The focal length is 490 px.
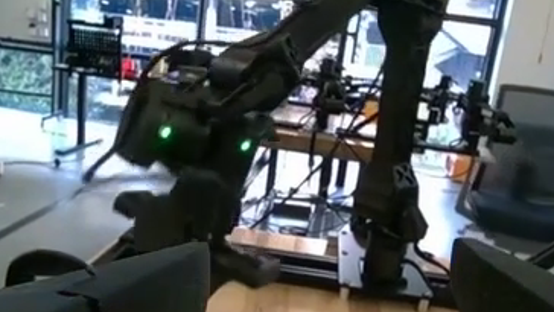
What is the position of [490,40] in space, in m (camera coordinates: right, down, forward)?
(1.900, -1.024, 4.373)

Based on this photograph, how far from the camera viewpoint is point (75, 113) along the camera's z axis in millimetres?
4701

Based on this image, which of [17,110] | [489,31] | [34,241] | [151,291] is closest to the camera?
[151,291]

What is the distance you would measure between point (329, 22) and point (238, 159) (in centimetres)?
17.4

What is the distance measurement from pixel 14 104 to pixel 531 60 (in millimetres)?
4803

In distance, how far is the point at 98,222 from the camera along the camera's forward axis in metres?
2.958

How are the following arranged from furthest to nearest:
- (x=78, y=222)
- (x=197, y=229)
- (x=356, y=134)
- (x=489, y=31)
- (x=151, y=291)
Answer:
(x=489, y=31)
(x=78, y=222)
(x=356, y=134)
(x=197, y=229)
(x=151, y=291)

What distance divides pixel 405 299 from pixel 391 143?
0.694ft

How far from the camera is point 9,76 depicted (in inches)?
189.00

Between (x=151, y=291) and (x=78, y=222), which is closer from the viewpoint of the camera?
(x=151, y=291)

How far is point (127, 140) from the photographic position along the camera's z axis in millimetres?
432

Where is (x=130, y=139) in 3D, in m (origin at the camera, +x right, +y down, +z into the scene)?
(-0.126, -0.014, 0.428)

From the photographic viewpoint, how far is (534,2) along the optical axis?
4178 mm

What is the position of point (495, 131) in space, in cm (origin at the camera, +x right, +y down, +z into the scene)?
(78.7, -8.7, 176.3)

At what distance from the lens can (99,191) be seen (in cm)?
352.7

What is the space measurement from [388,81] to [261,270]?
294mm

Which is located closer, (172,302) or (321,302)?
(172,302)

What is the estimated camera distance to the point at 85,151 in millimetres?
4444

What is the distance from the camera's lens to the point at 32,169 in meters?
3.792

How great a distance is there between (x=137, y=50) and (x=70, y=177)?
1242mm

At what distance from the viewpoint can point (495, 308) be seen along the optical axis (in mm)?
85

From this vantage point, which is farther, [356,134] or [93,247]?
[93,247]

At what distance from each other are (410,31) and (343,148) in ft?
4.249
